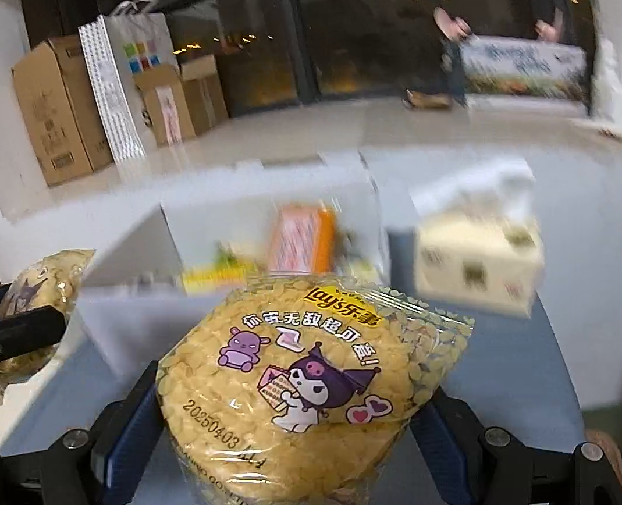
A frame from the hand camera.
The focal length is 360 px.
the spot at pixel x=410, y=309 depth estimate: 11.3 centimeters
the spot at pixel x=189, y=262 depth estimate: 48.7 centimeters
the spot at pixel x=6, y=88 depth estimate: 64.6 centimeters
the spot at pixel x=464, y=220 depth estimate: 34.7 centimeters
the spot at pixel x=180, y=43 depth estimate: 93.4 centimeters
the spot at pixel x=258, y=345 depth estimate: 9.7 centimeters
